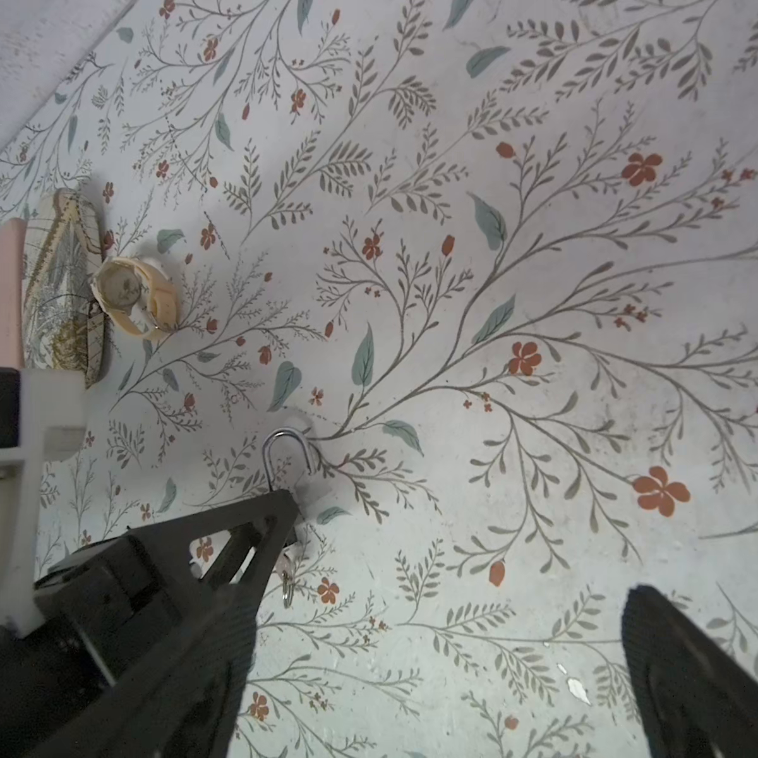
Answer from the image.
How far do I need to slide sideways to line up with the small silver key at (x=287, y=586)? [inches] Use signs: + is right.
=> -3.5
Is the shackle at (x=287, y=452) on the gripper's right or left side?
=> left
Which side of the fingers is the cream watch at (x=133, y=299) on, and how far over? [inches] Count right as positive.
=> -9.2
After a 2in push forward along its pointing axis, is the end effector still shy of the small silver key at (x=287, y=586)? Return a boolean.
=> True
